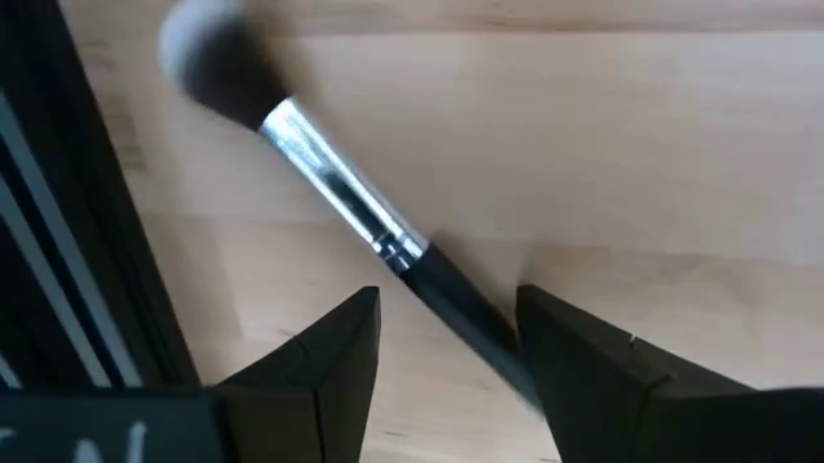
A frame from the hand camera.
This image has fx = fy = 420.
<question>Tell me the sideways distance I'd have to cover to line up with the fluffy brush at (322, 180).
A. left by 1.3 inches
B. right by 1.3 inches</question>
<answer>A.</answer>
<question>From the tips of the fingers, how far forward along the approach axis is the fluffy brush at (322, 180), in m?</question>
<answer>0.006 meters</answer>
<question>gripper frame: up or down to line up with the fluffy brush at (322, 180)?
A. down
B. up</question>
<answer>B.</answer>
